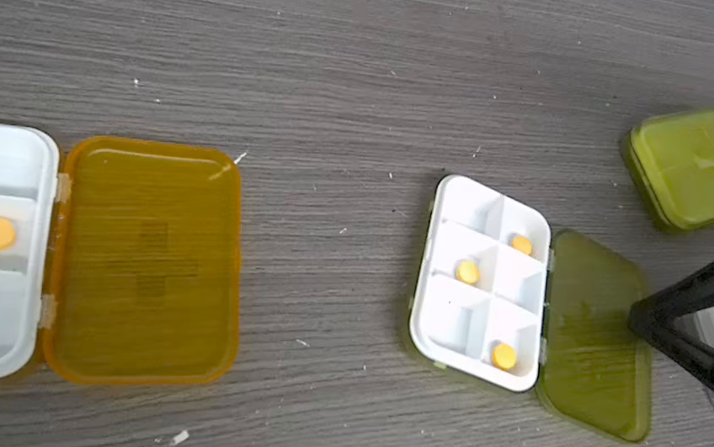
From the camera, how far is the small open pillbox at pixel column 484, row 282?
Roughly 10.9 inches
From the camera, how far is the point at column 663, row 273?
Roughly 13.4 inches
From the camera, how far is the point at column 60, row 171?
Roughly 9.6 inches
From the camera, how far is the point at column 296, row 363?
Roughly 9.6 inches
